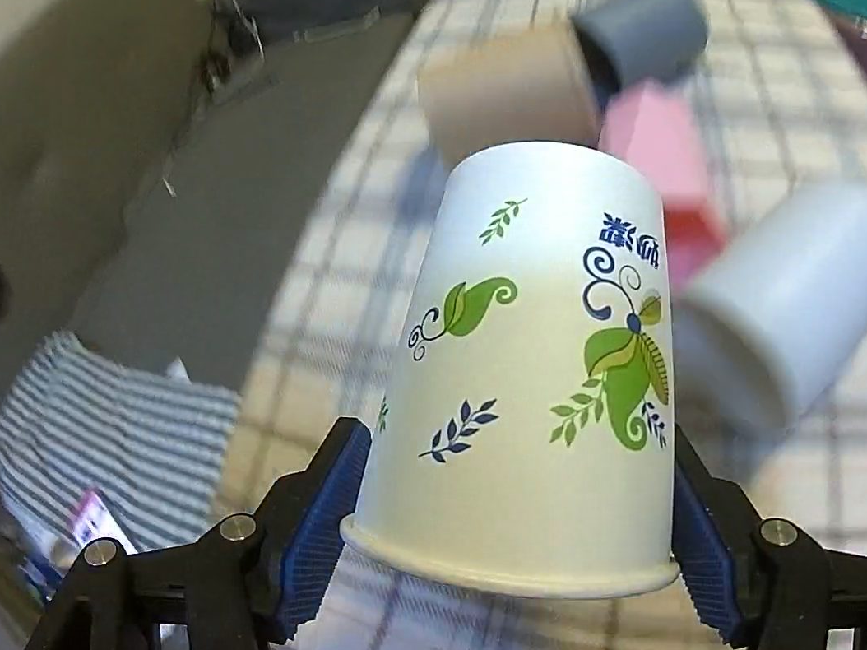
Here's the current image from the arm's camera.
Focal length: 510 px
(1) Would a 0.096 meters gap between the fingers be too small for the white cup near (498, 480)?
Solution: No
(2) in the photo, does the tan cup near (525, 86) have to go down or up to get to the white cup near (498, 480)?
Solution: down
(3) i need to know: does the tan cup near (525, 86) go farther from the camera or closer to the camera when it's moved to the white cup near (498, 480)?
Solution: closer
